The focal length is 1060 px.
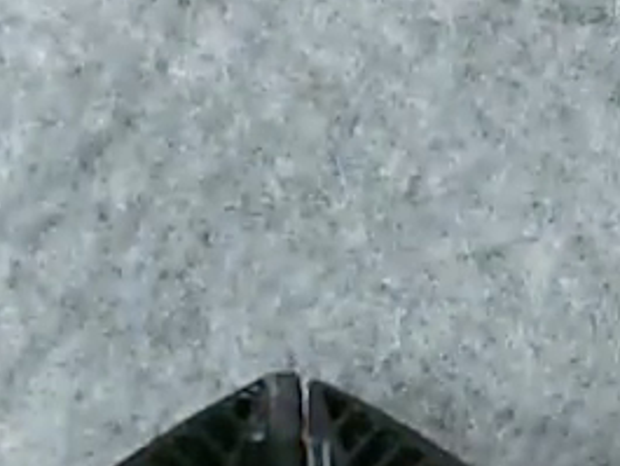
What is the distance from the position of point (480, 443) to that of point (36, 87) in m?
0.076

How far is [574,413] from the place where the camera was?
141mm

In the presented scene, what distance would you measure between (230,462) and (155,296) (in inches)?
1.34

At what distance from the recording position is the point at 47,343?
13.7 cm

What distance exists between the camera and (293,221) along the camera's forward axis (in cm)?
14.4

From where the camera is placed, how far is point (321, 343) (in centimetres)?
14.1

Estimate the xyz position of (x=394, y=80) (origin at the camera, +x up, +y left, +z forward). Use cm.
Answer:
(2.1, -1.2, 14.8)

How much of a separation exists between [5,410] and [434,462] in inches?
2.23

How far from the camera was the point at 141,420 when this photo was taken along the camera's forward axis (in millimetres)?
137

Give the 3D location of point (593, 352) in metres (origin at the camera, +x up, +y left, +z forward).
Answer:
(-0.016, -0.039, 0.144)

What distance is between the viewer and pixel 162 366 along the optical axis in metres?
0.138

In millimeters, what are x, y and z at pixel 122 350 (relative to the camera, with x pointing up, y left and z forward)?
(-15, 24, 138)

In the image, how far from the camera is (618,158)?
0.150 meters

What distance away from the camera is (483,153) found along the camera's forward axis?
146mm

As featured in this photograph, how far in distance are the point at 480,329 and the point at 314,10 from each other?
50 mm

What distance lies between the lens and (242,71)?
0.485 ft

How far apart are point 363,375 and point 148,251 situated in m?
0.033
